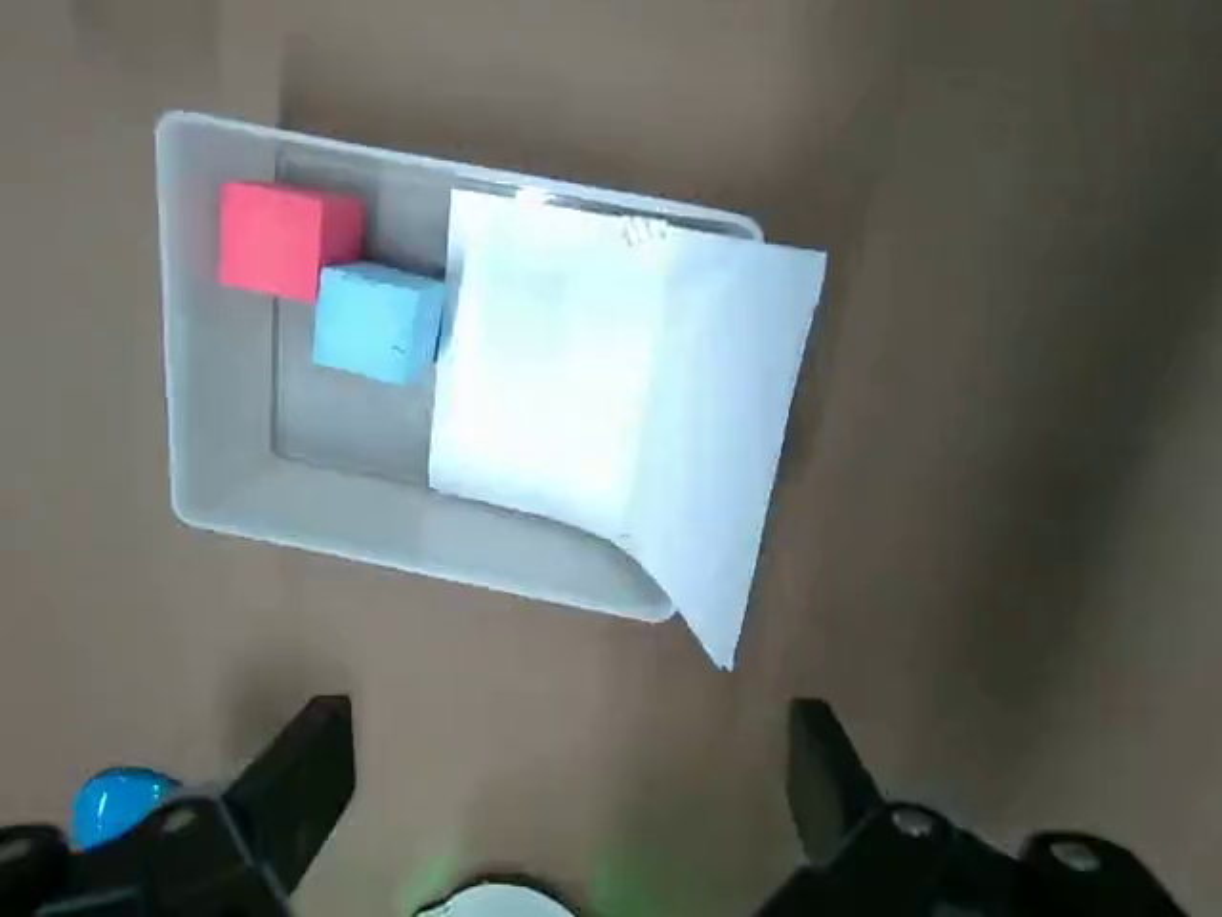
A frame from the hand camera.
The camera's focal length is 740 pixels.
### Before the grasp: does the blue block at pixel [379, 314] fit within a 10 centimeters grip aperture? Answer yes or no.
Yes

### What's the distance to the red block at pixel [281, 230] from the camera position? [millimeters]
433 millimeters

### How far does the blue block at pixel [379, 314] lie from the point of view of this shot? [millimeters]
445 millimeters

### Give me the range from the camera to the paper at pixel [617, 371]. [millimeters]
500 millimeters

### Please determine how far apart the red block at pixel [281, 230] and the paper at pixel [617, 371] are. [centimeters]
22.2 centimeters

